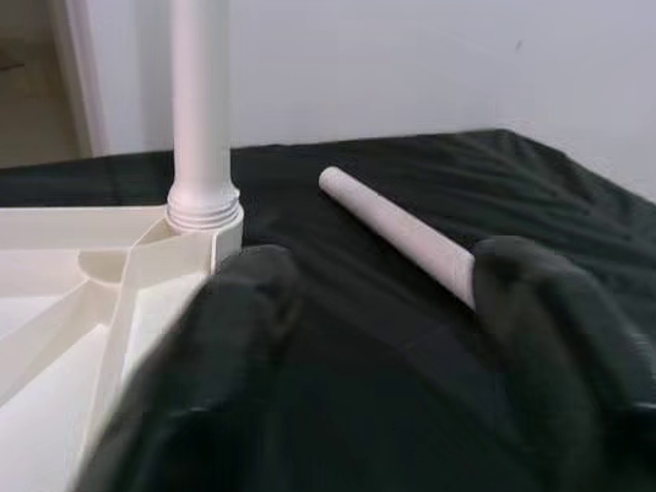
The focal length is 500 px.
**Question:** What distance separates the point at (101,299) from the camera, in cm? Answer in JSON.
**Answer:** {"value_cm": 29.7}

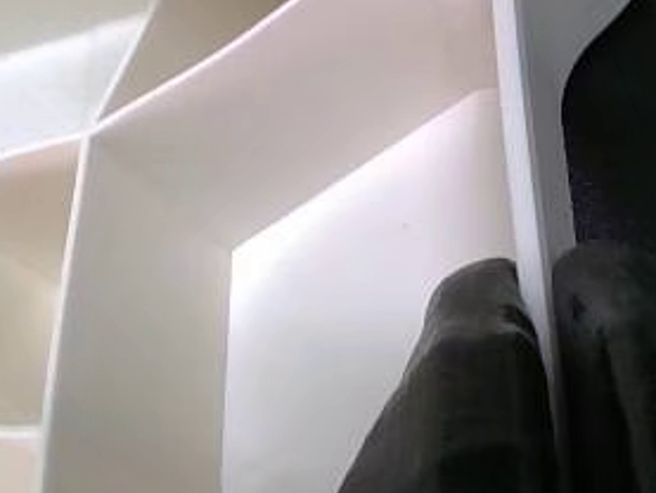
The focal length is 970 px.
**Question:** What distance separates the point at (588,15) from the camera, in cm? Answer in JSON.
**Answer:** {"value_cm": 12.5}

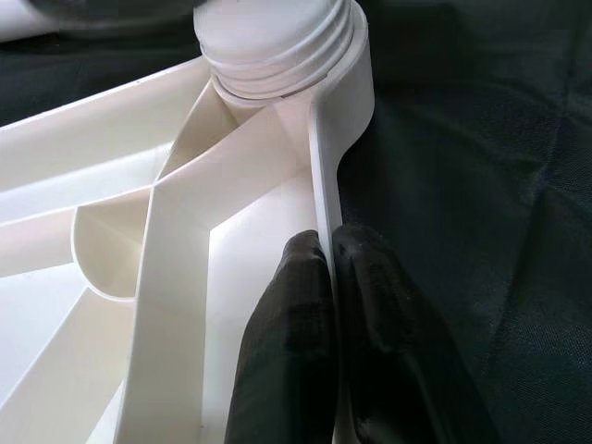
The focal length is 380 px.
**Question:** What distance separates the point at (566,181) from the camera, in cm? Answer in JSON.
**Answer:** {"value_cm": 12.3}

